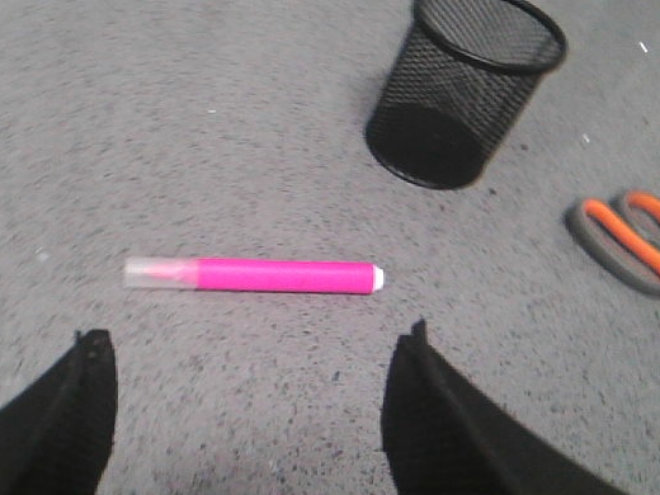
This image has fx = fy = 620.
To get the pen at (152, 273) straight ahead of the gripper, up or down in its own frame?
In gripper coordinates, pointing straight at the pen at (152, 273) requires the gripper to move down.
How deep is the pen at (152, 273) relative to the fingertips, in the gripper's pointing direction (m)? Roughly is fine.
The axial distance from the jaws to the pen at (152, 273) is 0.18 meters.
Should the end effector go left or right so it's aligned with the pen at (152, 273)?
With the gripper as reference, the pen at (152, 273) sits to the left.
